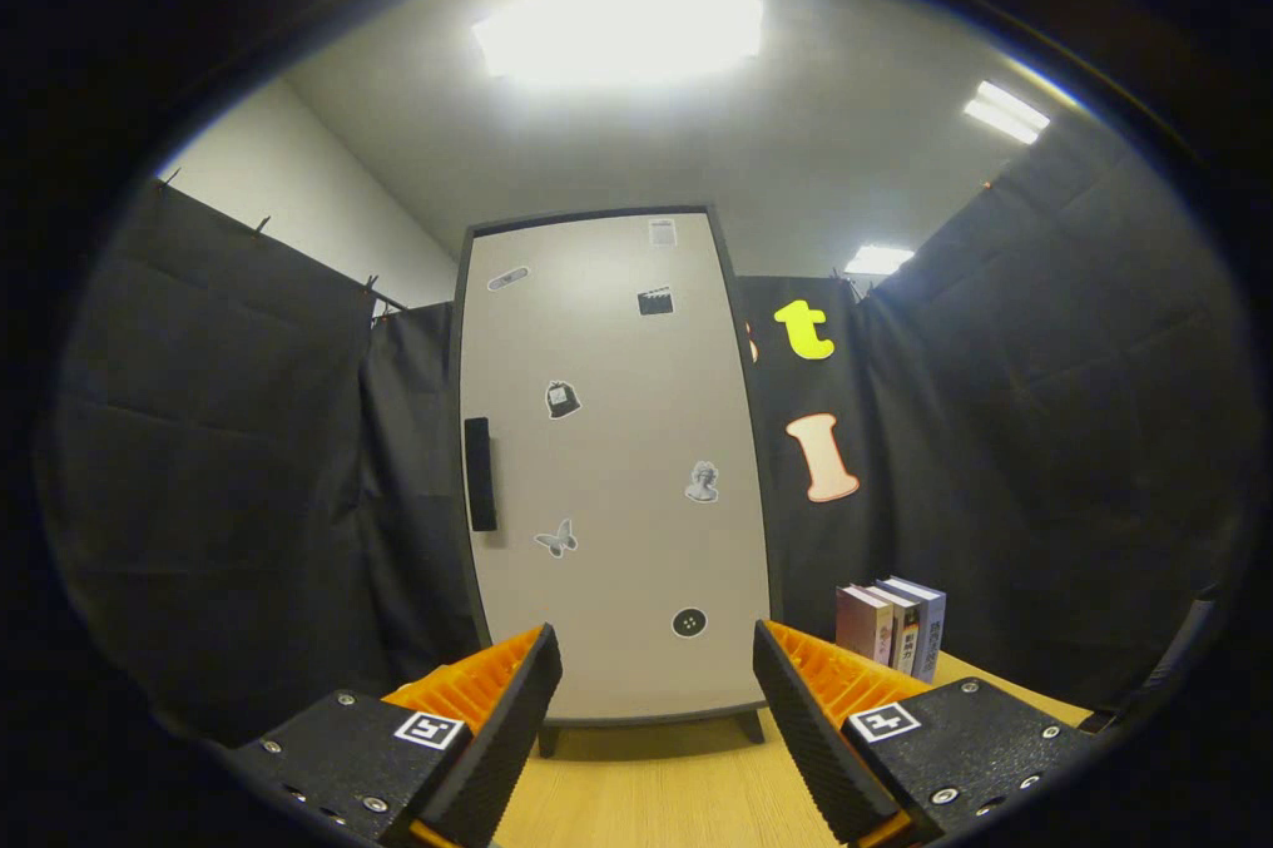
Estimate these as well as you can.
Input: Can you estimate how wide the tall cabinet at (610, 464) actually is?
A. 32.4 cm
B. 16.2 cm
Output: A
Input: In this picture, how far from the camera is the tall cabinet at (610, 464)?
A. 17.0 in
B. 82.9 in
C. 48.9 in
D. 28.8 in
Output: A
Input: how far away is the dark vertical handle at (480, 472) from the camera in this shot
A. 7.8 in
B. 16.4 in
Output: B
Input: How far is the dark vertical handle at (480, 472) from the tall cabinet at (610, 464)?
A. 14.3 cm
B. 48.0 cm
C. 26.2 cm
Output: A
